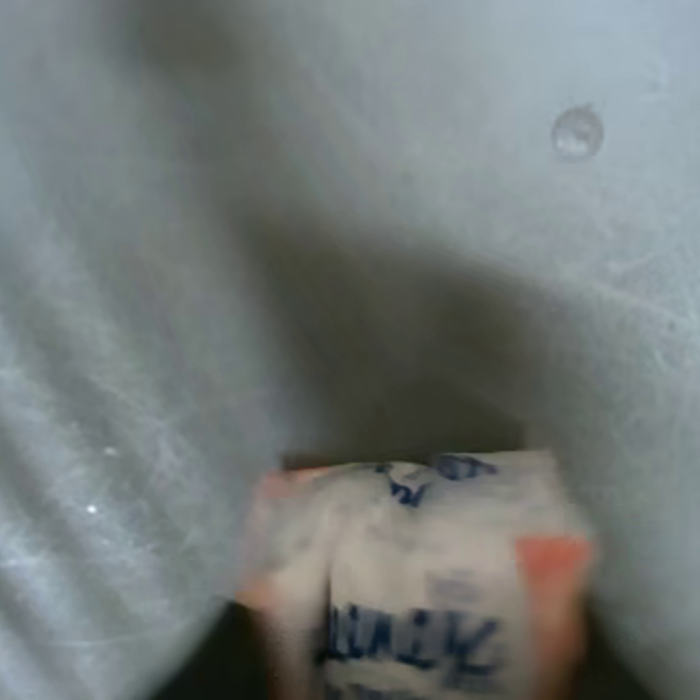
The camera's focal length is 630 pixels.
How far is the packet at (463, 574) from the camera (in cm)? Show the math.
Actual size ~ 4.7 cm
Edge pixels: (242, 574), (590, 574)
Size in the image = 590 - 242 = 348 px
Distance from the camera = focal length * actual size / size in the image = 630 * 4.7 / 348 = 8.5 cm
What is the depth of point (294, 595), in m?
0.08
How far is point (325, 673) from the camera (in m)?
0.08
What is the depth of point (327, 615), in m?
0.08
